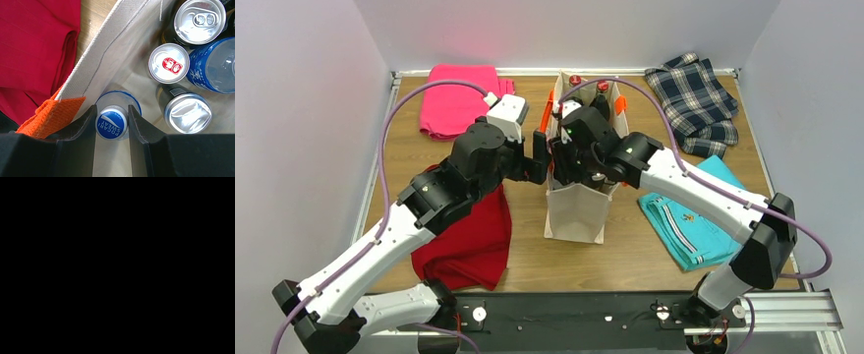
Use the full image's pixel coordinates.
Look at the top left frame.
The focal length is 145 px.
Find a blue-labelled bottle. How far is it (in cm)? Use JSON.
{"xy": [213, 70], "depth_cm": 14.8}
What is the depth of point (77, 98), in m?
0.10
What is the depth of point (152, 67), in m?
0.19
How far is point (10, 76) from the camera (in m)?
0.32
